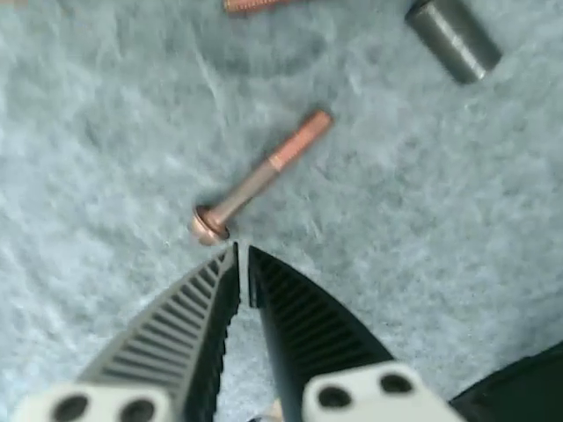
depth to the loose bolt at (265,177):
16.6 cm
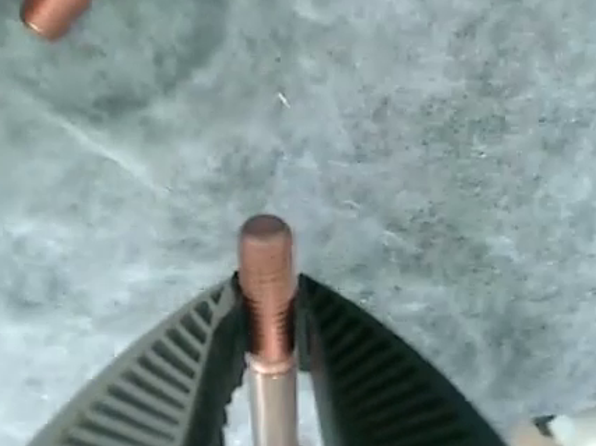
depth to the copper bolt at (267,308):
12.2 cm
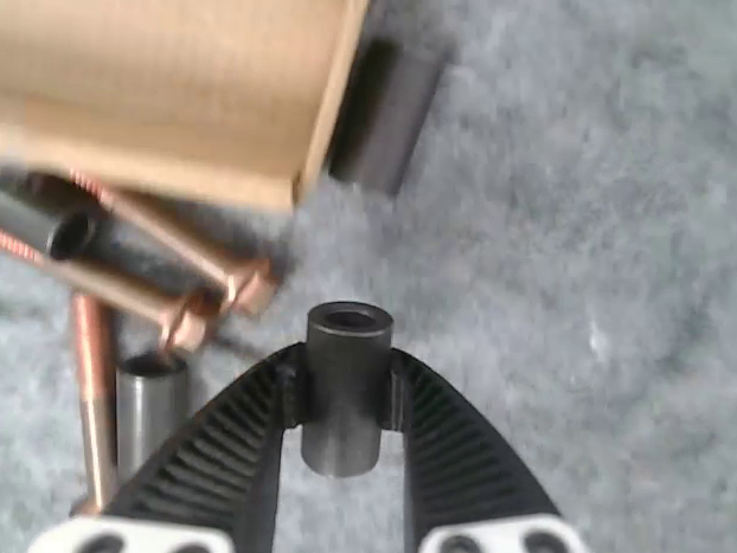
depth to the dark sleeve at (348,330):
10.9 cm
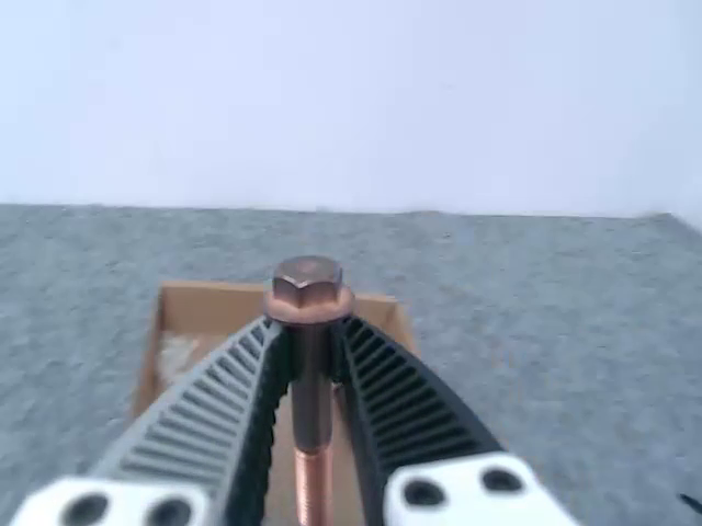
depth to the bolt at (310,373):
12.1 cm
